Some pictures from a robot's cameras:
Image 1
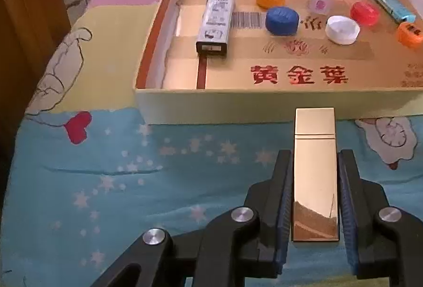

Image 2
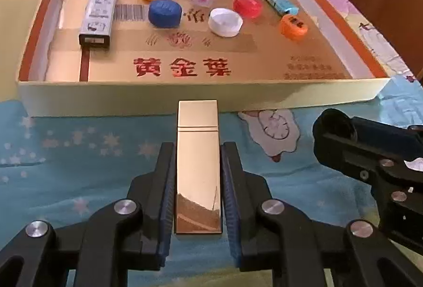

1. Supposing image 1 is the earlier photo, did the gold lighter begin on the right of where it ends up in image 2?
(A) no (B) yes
(B)
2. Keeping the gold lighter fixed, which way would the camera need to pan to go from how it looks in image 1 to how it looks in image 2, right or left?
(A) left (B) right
(B)
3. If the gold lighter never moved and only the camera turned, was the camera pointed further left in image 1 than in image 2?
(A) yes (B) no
(A)
